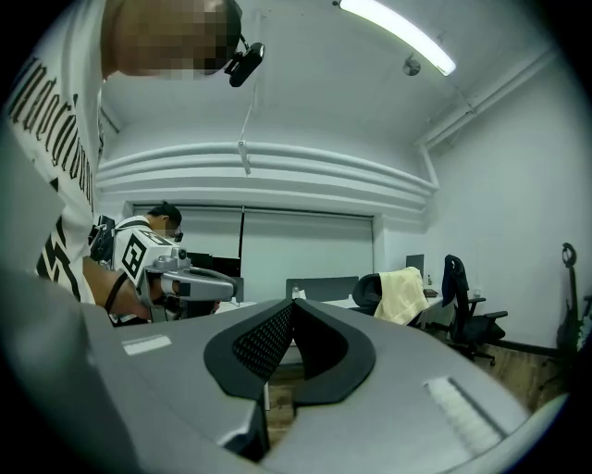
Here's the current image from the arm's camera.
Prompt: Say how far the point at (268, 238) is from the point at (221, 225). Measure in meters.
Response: 0.590

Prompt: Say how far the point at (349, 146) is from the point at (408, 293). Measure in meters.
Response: 1.956

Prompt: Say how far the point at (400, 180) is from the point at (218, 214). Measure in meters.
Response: 2.333

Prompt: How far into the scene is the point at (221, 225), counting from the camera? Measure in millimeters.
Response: 1547

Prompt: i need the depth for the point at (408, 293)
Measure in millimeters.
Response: 433

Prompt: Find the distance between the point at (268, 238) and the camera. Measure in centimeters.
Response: 161.6

